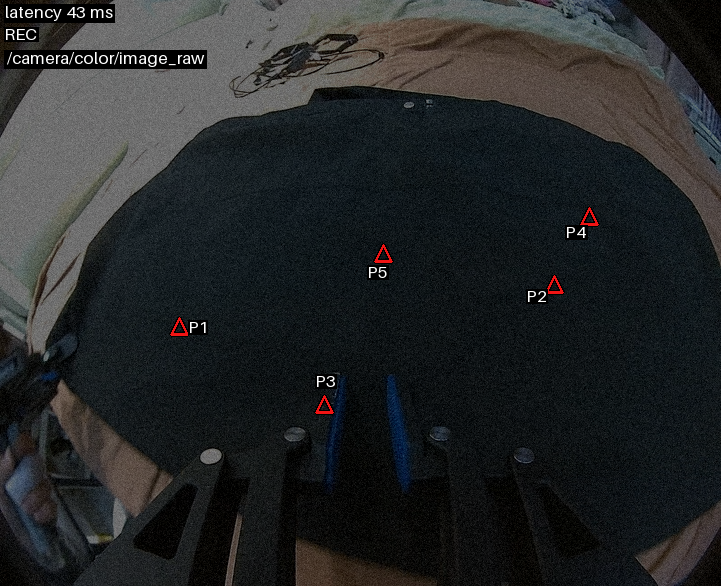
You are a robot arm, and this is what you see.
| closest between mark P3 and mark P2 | mark P3 |
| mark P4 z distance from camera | 14.2 cm |
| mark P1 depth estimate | 14.6 cm |
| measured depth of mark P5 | 14.6 cm |
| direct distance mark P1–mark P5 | 13.4 cm |
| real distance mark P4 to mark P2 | 8.0 cm |
